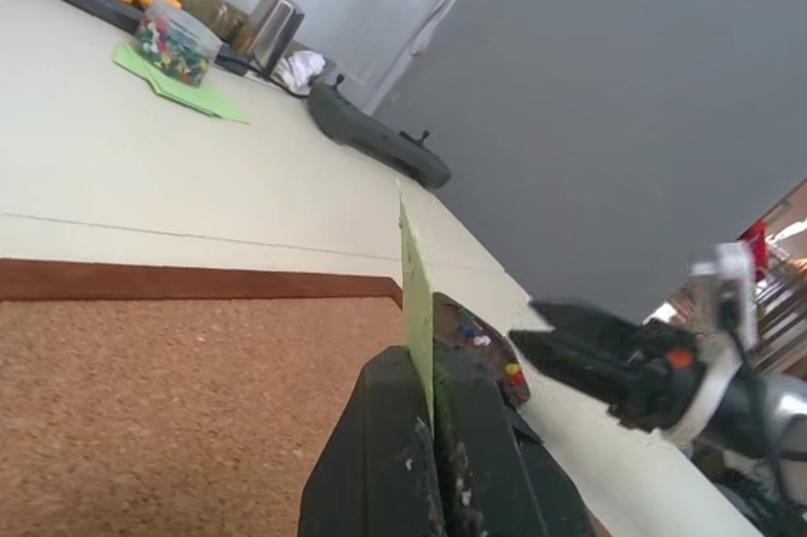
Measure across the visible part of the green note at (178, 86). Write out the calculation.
Physical span ~ 11.3 cm
Edges: (115, 54), (247, 122)
Span in the image = sqrt((247 - 115)**2 + (122 - 54)**2) = 148 px
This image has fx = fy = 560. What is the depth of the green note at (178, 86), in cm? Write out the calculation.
Distance = focal length * physical span / span in the image = 560 * 11.3 / 148 = 42.8 cm
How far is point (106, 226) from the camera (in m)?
0.251
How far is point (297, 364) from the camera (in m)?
0.244
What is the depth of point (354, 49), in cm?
83.7
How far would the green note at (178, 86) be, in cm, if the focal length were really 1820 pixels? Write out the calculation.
Distance = focal length * physical span / span in the image = 1820 * 11.3 / 148 = 139.0 cm
